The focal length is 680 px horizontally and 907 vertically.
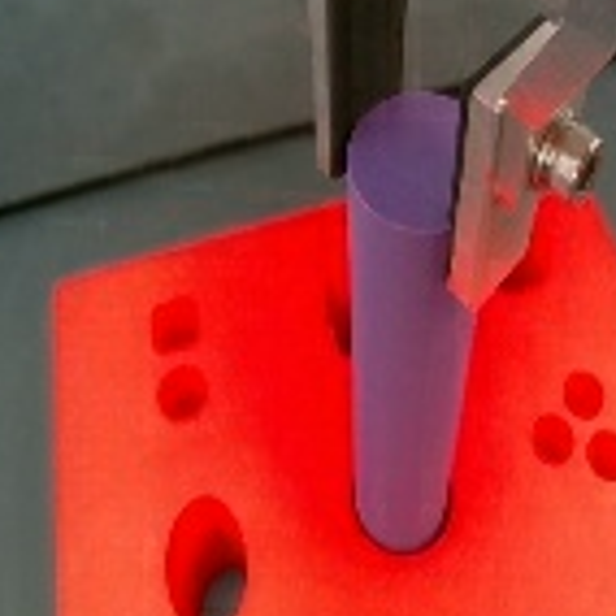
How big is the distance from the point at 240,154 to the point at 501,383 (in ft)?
0.64

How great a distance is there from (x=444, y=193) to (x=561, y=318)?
14.4cm

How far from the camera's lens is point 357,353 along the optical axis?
0.17m

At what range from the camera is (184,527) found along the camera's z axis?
242 mm

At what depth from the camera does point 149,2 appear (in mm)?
370

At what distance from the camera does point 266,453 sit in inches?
9.70

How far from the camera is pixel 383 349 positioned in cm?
16.2

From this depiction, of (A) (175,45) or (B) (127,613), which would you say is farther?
(A) (175,45)

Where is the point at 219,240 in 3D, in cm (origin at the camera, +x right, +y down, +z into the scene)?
(-3.7, -2.1, 29.5)

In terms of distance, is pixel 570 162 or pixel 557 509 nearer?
pixel 570 162

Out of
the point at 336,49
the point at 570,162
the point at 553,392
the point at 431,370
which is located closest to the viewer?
the point at 570,162

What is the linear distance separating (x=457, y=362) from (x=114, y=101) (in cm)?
26.8

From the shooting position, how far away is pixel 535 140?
0.365ft

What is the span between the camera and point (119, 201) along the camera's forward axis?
0.38 m

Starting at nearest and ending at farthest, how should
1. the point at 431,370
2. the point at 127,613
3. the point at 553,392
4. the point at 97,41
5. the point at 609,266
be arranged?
the point at 431,370 → the point at 127,613 → the point at 553,392 → the point at 609,266 → the point at 97,41

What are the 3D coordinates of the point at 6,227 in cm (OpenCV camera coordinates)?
(-15.9, -3.2, 37.7)

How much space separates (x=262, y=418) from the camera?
0.25 meters

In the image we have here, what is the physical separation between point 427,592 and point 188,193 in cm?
22.4

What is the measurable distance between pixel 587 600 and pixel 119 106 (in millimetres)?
295

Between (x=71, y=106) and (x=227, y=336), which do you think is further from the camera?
(x=71, y=106)

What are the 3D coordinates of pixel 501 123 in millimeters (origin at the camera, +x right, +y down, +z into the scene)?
(31, -22, 108)

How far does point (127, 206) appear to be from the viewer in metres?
0.38

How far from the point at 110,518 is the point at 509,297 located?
0.534 ft
